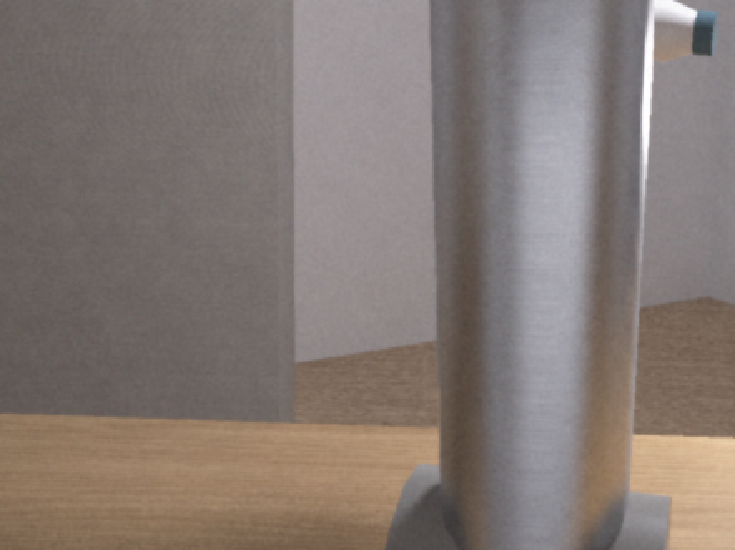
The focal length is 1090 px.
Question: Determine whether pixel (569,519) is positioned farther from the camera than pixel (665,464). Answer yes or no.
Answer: No.

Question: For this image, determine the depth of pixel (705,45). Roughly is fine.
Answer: ~72 cm.

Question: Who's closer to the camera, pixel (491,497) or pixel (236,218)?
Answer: Pixel (491,497).

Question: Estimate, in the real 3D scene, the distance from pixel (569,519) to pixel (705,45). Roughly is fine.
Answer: ~42 cm.

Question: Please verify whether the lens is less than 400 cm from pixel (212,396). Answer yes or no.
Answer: Yes.

